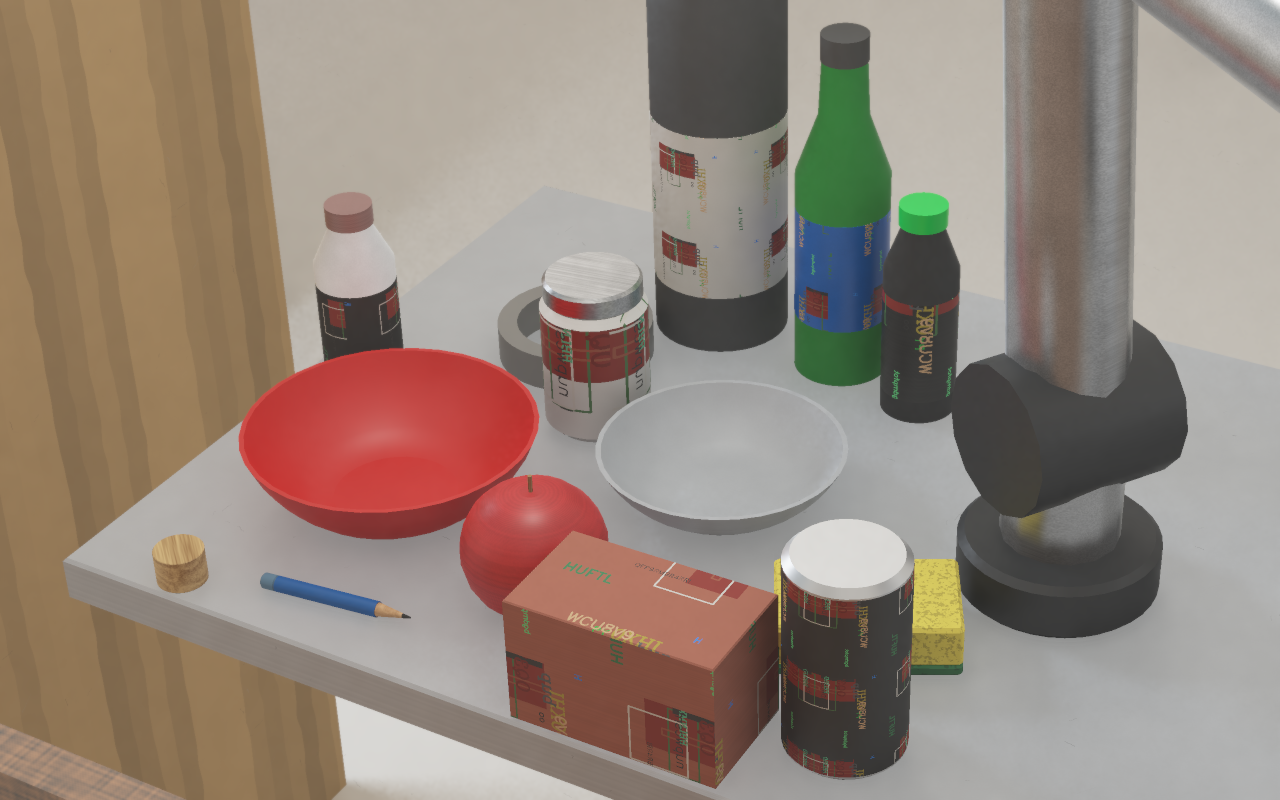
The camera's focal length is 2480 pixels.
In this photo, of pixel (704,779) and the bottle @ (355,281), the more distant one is the bottle @ (355,281).
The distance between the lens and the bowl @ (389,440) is 1.53 metres.
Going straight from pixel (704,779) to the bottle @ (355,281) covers 0.43 metres.
